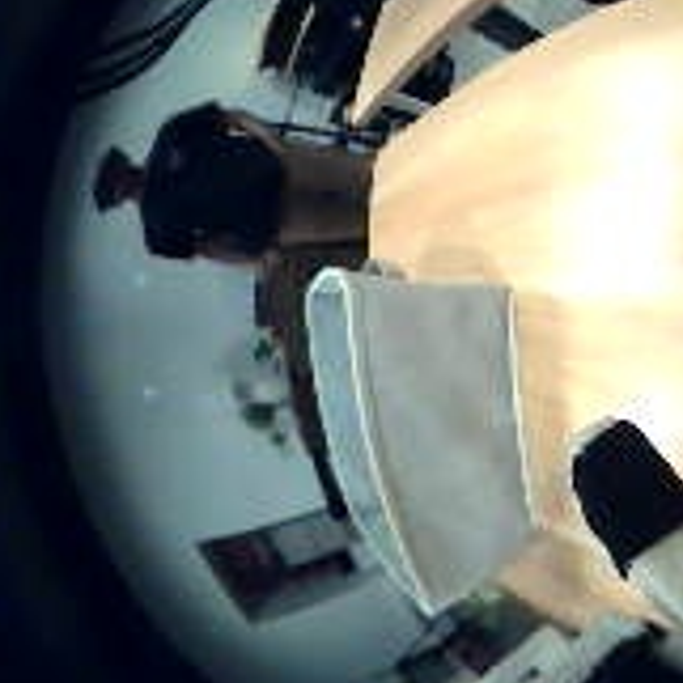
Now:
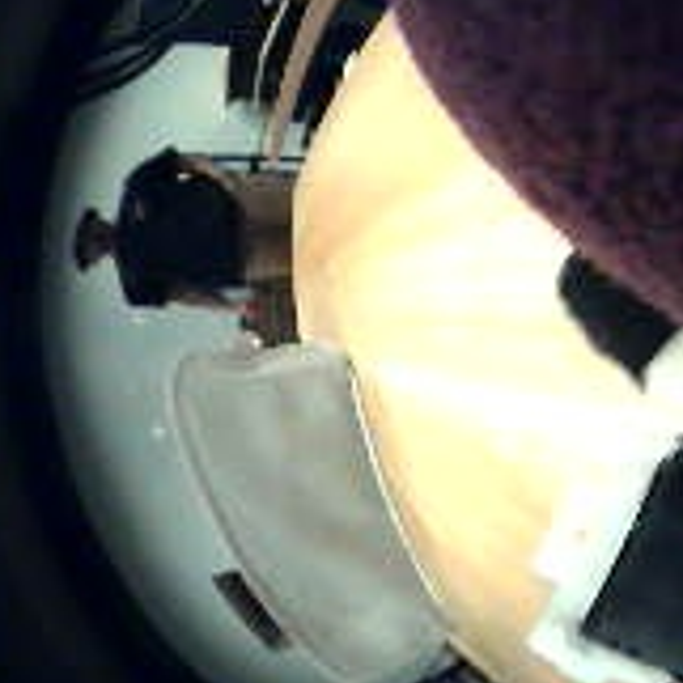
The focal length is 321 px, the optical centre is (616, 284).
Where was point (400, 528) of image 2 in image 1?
[520, 428]
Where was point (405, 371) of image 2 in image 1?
[605, 277]
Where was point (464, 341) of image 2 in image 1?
[680, 248]
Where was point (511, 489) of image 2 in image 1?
out of view
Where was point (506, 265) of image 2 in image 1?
out of view
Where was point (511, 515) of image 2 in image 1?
out of view
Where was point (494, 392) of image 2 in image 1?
out of view
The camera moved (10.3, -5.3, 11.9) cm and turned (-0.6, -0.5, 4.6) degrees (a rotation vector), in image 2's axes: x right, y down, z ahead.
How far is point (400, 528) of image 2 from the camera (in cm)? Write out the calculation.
Match in image 1: (520, 428)
Lens distortion: too large to triangulate
Estimated depth ≈ 20.3 cm
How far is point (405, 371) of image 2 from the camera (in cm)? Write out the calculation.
Match in image 1: (605, 277)
Lens distortion: too large to triangulate
Estimated depth ≈ 14.6 cm
